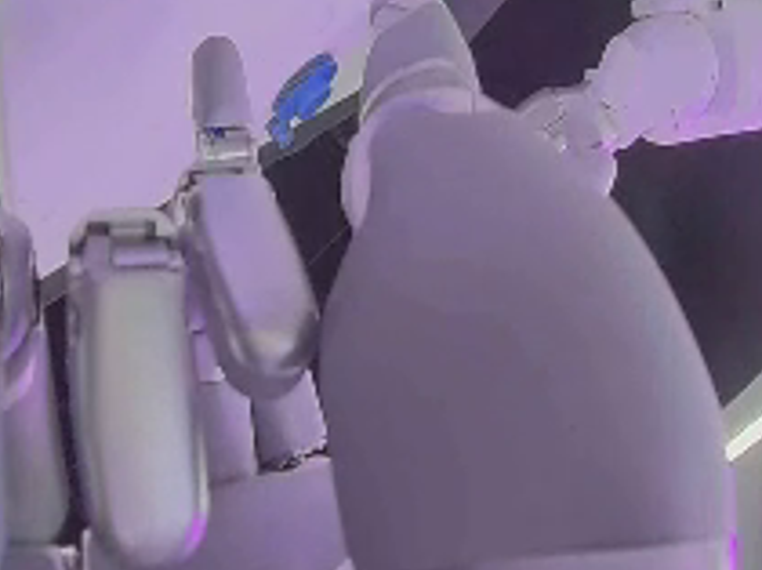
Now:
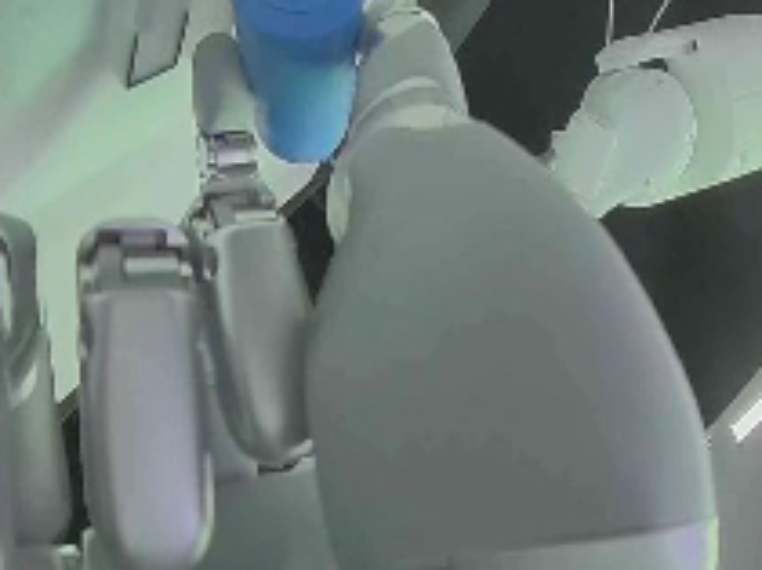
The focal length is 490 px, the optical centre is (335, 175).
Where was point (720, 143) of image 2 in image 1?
[739, 92]
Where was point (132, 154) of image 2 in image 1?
out of view
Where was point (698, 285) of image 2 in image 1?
[707, 274]
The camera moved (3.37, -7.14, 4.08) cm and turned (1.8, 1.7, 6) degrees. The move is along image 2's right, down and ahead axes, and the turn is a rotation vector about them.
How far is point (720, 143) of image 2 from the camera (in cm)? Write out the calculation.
Same point in image 1: (739, 92)
Lens distortion: too large to triangulate
Depth: about 32.3 cm
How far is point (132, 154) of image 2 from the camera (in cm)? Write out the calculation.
Same point in image 1: out of view, so can't triangulate
Depth: about 18.1 cm
